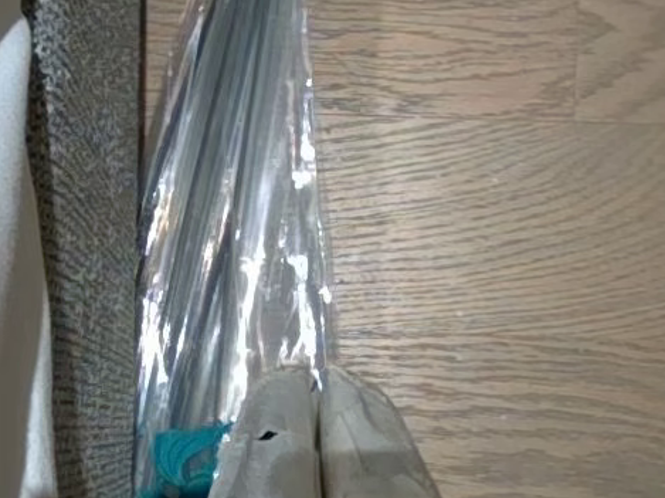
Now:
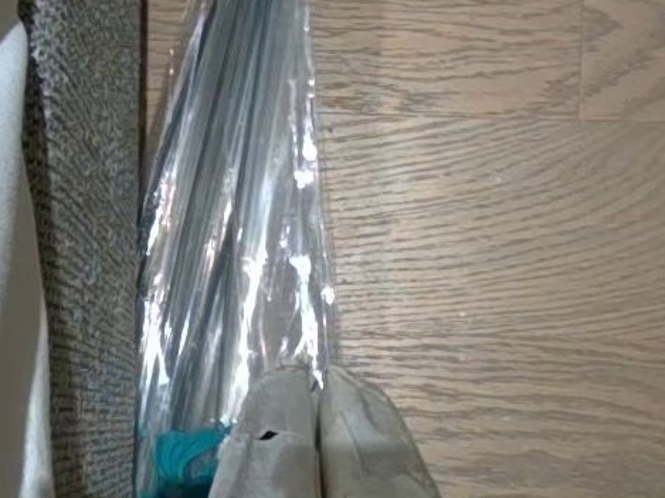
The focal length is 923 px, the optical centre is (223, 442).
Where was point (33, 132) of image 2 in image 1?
[36, 127]
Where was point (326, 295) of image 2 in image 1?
[324, 295]
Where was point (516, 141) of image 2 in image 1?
[512, 142]
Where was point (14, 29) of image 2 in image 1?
[18, 23]
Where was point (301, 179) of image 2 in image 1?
[299, 179]
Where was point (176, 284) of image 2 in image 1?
[175, 283]
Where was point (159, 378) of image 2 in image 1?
[158, 376]
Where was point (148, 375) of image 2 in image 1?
[146, 373]
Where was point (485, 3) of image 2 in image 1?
[481, 6]
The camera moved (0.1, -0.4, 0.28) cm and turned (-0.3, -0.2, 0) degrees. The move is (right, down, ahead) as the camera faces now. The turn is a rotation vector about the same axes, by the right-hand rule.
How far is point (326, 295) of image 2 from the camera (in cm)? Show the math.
Match in image 1: (324, 295)
Lens distortion: small
Corrected for the turn = (324, 295) rotated by (0.3, 0.2, 0) degrees = (327, 290)
Parallax in y = 290 - 295 = -5 px, too small to triangulate
Depth by eye: about 54.1 cm
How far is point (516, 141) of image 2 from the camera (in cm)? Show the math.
Match in image 1: (512, 142)
Lens distortion: small
Corrected for the turn = (512, 142) rotated by (0.3, 0.2, 0) degrees = (516, 136)
Parallax in y = 136 - 141 = -5 px, too small to triangulate
Depth by eye: about 55.6 cm
